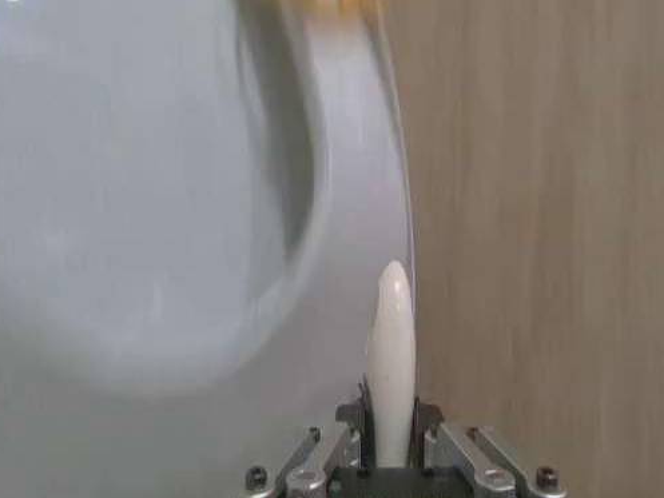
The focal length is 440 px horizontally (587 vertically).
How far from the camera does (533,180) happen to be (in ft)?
1.722

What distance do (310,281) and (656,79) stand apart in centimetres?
42.3

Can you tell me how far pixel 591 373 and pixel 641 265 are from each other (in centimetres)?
10.2

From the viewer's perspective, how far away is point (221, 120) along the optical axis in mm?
322

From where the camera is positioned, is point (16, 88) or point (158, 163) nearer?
point (16, 88)

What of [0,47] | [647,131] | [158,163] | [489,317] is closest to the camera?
[0,47]

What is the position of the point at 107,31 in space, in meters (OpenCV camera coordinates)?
(-0.133, -0.097, 0.277)

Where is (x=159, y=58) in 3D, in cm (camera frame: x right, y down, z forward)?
(-11.2, -9.3, 30.0)

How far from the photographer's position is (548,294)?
1.629 feet

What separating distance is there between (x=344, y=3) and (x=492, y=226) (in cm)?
32.1

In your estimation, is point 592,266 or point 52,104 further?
point 592,266

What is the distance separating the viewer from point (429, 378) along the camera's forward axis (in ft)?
1.988

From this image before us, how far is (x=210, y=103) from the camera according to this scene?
320 millimetres

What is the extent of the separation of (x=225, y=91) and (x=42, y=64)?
113 mm

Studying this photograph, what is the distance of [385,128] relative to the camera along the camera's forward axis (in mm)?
340

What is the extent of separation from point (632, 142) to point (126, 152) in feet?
1.584

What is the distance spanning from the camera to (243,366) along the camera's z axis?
0.236m

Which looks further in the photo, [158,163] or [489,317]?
[489,317]

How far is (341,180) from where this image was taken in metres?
0.295

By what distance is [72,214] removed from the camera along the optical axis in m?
0.240

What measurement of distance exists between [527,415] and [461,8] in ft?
1.424

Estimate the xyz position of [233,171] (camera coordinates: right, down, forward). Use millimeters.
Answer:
(-71, -41, 321)

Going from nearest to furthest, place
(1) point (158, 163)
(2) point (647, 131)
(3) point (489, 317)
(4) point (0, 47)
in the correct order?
(4) point (0, 47), (1) point (158, 163), (2) point (647, 131), (3) point (489, 317)
